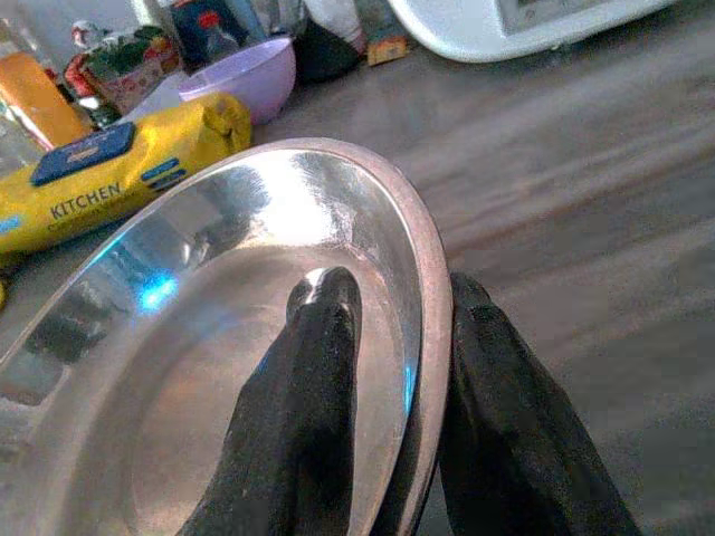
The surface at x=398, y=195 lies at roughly 0.104 m from the camera.
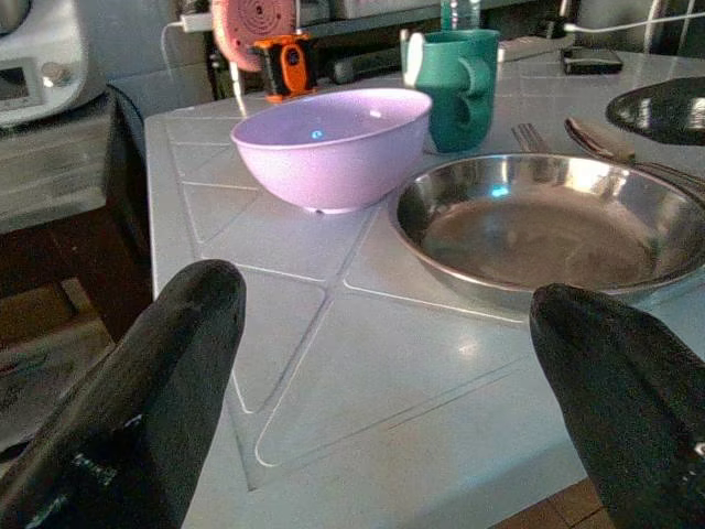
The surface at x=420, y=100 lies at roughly 0.330 m from the camera.
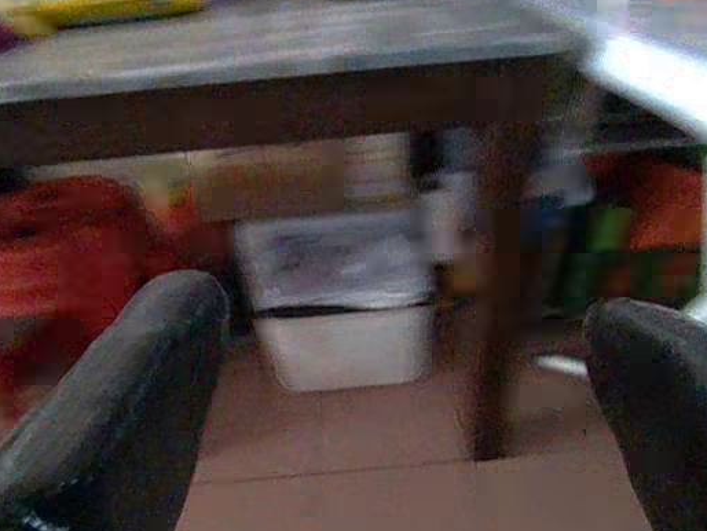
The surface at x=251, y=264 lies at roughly 1.112 m from the camera.
